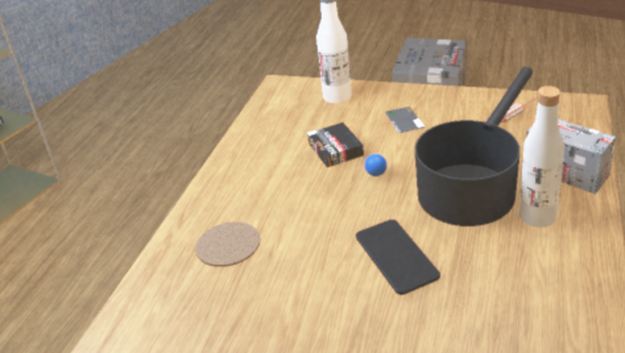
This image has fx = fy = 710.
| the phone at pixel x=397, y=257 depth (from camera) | 1064 mm |
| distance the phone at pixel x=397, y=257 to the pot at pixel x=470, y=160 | 268 mm |
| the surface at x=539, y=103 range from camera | 982 mm |
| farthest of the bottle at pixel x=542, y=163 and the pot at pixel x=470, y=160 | the pot |
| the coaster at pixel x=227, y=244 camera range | 1140 mm |
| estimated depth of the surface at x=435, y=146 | 1202 mm |
